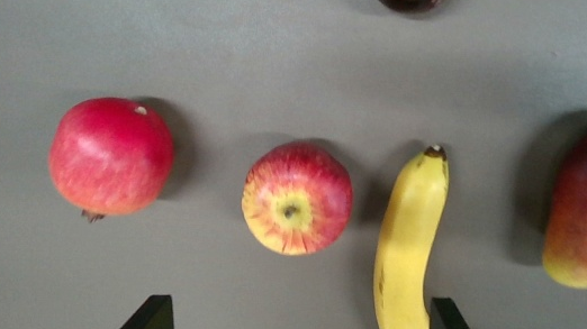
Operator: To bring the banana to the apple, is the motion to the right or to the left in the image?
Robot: left
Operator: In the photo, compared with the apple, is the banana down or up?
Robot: down
